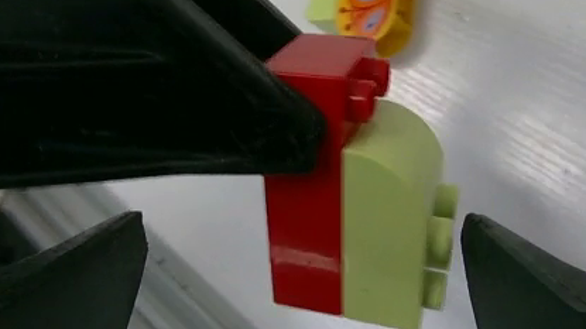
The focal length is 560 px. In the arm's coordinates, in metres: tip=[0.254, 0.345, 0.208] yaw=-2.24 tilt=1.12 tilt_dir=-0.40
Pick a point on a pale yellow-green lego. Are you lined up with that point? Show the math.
Pale yellow-green lego: pixel (391, 219)
Where the gripper would land if it went straight down: (301, 226)
Error right in the picture: about 0.031 m
Error up in the picture: about 0.001 m
Picture right, in the arm's axes = (cos(yaw), sin(yaw)) = (cos(-2.24), sin(-2.24)) = (-0.620, -0.784)
Picture up, in the arm's axes = (-sin(yaw), cos(yaw)) = (0.784, -0.620)
Move = error right * picture right + error up * picture up = 0.031 * (-0.620, -0.784) + 0.001 * (0.784, -0.620) = (-0.018, -0.025) m
Target = tip + move = (0.254, 0.345) + (-0.018, -0.025) = (0.236, 0.320) m
Length of the move = sqrt((-0.018)^2 + (-0.025)^2) = 0.031 m
Lined up (within 0.02 m)? 0.031 >= 0.02, so no
